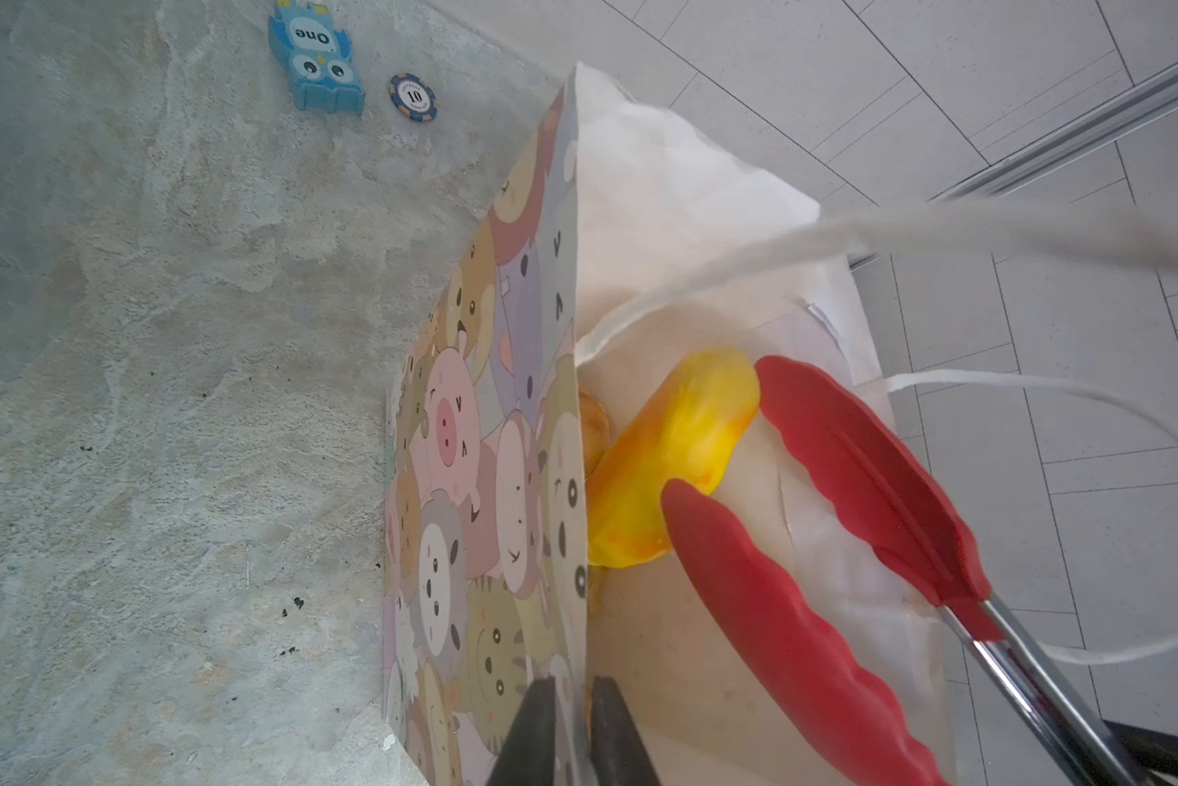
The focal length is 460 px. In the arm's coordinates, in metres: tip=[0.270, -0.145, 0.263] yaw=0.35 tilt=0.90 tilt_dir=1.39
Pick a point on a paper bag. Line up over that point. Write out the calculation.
Paper bag: at (492, 384)
Where the gripper would land: (527, 677)
Gap right in the image ≈ -0.002 m
Gap up in the image ≈ 0.079 m
Image right, in the arm's axes = (cos(yaw), sin(yaw)) = (cos(0.35), sin(0.35)) = (0.939, 0.343)
Image up, in the arm's axes = (-sin(yaw), cos(yaw)) = (-0.343, 0.939)
Move = gap right * image right + gap up * image up = -0.002 * (0.939, 0.343) + 0.079 * (-0.343, 0.939) = (-0.029, 0.073) m
Goal = tip + move = (0.270, -0.145) + (-0.029, 0.073) = (0.241, -0.072) m
Length of the move = sqrt((-0.029)^2 + 0.073^2) = 0.079 m
Lined up already (within 0.02 m)? 0.079 >= 0.02, so no
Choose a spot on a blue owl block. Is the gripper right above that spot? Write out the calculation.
Blue owl block: at (309, 46)
Where the gripper would land: (527, 677)
Gap right in the image ≈ -0.083 m
Gap up in the image ≈ 0.367 m
Image right, in the arm's axes = (cos(yaw), sin(yaw)) = (cos(0.35), sin(0.35)) = (0.939, 0.343)
Image up, in the arm's axes = (-sin(yaw), cos(yaw)) = (-0.343, 0.939)
Move = gap right * image right + gap up * image up = -0.083 * (0.939, 0.343) + 0.367 * (-0.343, 0.939) = (-0.204, 0.316) m
Goal = tip + move = (0.270, -0.145) + (-0.204, 0.316) = (0.066, 0.171) m
Length of the move = sqrt((-0.204)^2 + 0.316^2) = 0.376 m
Lined up (within 0.02 m)? 0.376 >= 0.02, so no
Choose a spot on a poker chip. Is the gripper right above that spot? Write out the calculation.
Poker chip: at (410, 95)
Where the gripper would land: (527, 677)
Gap right in the image ≈ -0.011 m
Gap up in the image ≈ 0.380 m
Image right, in the arm's axes = (cos(yaw), sin(yaw)) = (cos(0.35), sin(0.35)) = (0.939, 0.343)
Image up, in the arm's axes = (-sin(yaw), cos(yaw)) = (-0.343, 0.939)
Move = gap right * image right + gap up * image up = -0.011 * (0.939, 0.343) + 0.380 * (-0.343, 0.939) = (-0.141, 0.353) m
Goal = tip + move = (0.270, -0.145) + (-0.141, 0.353) = (0.129, 0.208) m
Length of the move = sqrt((-0.141)^2 + 0.353^2) = 0.380 m
Lined up (within 0.02 m)? 0.380 >= 0.02, so no
